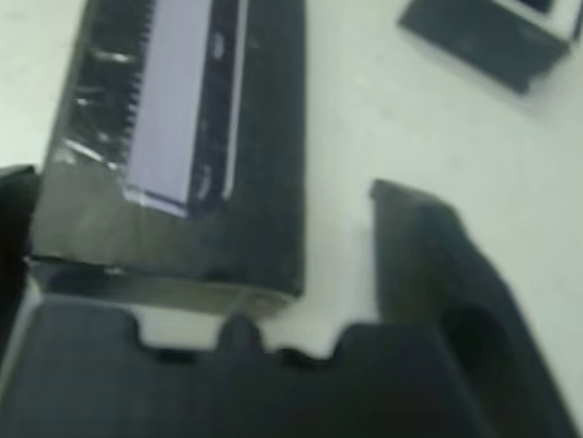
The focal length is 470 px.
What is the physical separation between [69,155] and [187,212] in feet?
0.085

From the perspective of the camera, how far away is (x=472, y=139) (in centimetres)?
16.1

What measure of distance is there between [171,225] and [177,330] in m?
0.029

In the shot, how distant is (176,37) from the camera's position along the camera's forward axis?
0.106m

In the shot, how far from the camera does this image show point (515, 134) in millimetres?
168

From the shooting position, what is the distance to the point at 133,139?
9.2cm

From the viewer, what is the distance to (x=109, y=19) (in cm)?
10.2

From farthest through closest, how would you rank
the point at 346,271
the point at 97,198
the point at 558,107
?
the point at 558,107 > the point at 346,271 > the point at 97,198

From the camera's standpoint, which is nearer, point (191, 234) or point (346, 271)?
point (191, 234)

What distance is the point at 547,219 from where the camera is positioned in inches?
6.20

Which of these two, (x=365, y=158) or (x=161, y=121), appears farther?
(x=365, y=158)

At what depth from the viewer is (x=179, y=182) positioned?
0.092 m

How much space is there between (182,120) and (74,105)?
2.2 centimetres

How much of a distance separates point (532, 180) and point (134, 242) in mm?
129

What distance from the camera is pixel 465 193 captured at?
0.496 ft

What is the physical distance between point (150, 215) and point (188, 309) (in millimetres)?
26

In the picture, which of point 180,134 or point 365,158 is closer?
point 180,134

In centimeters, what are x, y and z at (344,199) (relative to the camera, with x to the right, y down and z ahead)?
(1.4, -0.5, 13.6)

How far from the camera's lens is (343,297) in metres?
0.124

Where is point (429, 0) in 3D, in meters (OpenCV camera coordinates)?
(0.043, -0.069, 0.161)

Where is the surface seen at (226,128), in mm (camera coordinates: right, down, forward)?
(-14, -19, 100)

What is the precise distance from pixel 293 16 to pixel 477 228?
0.260 ft

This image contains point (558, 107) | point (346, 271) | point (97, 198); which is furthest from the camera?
point (558, 107)
